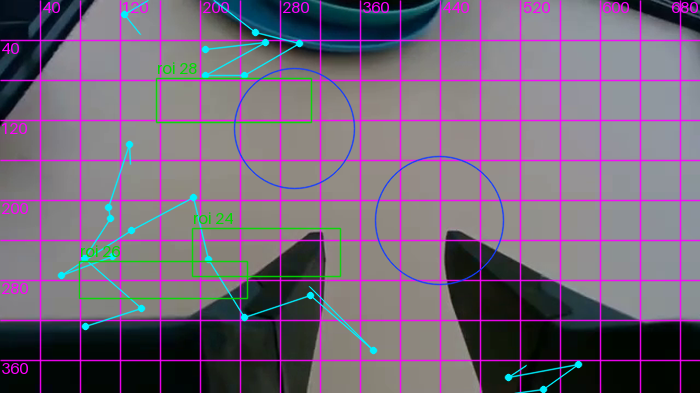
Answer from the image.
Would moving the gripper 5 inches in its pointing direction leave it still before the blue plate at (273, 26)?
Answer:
Yep
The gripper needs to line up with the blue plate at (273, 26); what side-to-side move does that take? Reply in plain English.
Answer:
The side-to-side move that centers the gripper on the blue plate at (273, 26) is 3 inches to the left.
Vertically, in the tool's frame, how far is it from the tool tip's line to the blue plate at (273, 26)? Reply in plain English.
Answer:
In end-effector coordinates, the vertical delta from the gripper's pointing axis to the blue plate at (273, 26) is 3 inches up.
